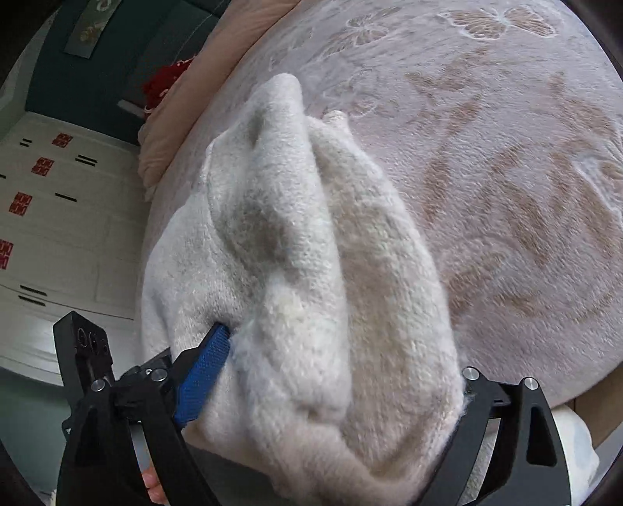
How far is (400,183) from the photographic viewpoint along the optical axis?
0.146m

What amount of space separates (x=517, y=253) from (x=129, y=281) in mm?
1700

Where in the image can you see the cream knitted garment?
(296,273)

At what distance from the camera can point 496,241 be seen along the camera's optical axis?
0.325 ft

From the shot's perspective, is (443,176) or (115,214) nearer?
(443,176)

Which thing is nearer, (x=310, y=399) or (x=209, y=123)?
(x=310, y=399)

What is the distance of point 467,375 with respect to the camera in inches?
2.90

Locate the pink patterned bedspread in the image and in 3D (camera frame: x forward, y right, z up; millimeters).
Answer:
(506, 174), at (97, 109, 49)

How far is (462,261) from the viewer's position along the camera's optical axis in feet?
0.364

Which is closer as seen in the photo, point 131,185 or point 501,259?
point 501,259

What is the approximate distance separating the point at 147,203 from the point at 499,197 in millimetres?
2050

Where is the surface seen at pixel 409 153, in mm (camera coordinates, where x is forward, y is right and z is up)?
(145, 66, 74)

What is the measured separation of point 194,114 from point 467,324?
109.9cm

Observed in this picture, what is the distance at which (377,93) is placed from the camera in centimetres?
17.5

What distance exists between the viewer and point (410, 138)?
0.146 m

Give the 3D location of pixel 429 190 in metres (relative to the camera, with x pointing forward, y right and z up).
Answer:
(0.131, 0.071, 0.043)

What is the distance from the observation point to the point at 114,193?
4.267 ft

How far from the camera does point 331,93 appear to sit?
220 millimetres

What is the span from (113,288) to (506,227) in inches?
65.98
